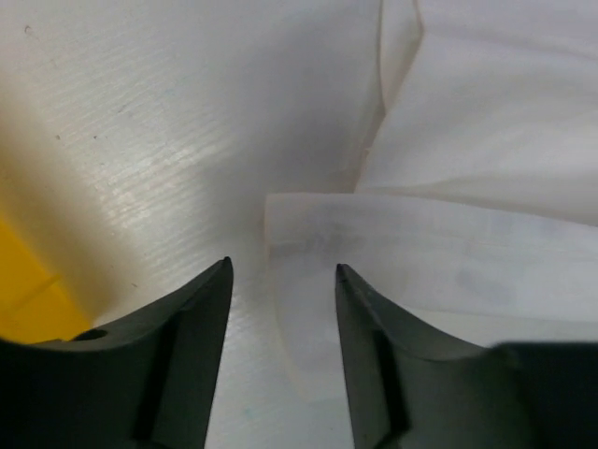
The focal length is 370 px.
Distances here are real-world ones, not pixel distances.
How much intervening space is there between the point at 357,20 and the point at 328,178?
0.07 metres

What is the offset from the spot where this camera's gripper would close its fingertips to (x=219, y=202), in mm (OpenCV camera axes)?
(-32, -29, 26)

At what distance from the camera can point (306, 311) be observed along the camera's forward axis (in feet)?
0.64

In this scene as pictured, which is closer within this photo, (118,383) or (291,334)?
(118,383)

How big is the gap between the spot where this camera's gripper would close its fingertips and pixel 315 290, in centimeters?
4.7

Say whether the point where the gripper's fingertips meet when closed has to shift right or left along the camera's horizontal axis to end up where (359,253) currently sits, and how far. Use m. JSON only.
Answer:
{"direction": "right", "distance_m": 0.037}

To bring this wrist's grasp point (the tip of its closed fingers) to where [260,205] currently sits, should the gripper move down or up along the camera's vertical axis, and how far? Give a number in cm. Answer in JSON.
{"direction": "up", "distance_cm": 2.8}

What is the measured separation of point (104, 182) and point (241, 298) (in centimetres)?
8.6

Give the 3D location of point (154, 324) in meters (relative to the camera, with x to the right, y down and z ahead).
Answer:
(-0.032, 0.022, 0.082)

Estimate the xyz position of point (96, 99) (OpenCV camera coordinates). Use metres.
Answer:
(-0.088, -0.056, 0.158)

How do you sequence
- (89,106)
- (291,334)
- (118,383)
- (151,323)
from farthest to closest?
(291,334) → (89,106) → (151,323) → (118,383)

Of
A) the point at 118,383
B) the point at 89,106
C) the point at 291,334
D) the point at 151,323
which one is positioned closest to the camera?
the point at 118,383

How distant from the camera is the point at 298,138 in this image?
17.2 centimetres

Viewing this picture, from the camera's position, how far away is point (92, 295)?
0.18m

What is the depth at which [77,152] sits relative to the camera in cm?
16.3

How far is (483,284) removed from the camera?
201 millimetres

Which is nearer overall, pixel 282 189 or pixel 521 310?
pixel 282 189

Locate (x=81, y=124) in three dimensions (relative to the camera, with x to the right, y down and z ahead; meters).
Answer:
(-0.095, -0.045, 0.160)

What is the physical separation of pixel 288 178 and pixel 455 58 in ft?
0.31

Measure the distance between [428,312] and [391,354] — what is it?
0.15 metres

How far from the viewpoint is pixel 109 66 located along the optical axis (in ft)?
0.51

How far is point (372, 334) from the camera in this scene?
7.9 centimetres

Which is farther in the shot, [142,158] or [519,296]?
[519,296]

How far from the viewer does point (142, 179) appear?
169 millimetres

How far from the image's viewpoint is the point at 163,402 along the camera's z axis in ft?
0.25

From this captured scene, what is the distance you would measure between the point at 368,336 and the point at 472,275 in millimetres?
141

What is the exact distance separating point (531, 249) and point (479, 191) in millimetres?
48
